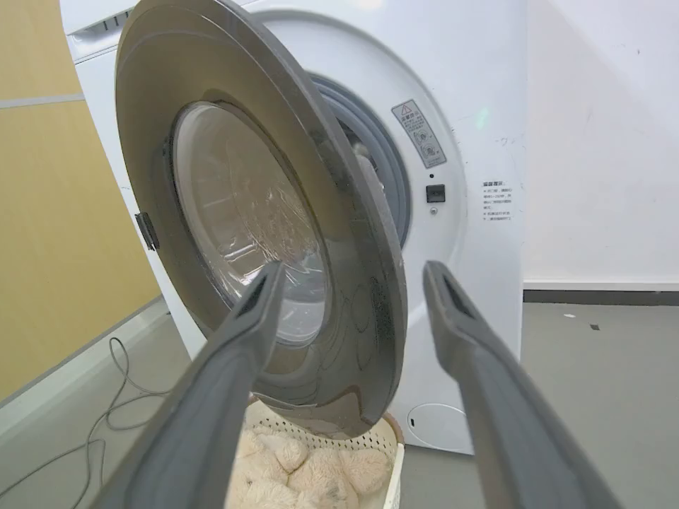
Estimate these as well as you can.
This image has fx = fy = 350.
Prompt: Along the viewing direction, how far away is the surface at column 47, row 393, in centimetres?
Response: 96

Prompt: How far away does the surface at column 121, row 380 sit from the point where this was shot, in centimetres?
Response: 100

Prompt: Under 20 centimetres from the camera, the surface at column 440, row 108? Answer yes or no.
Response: no

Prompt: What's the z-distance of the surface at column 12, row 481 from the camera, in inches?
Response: 29

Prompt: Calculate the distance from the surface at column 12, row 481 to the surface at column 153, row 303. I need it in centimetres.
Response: 63

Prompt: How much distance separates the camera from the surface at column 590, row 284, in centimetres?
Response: 88

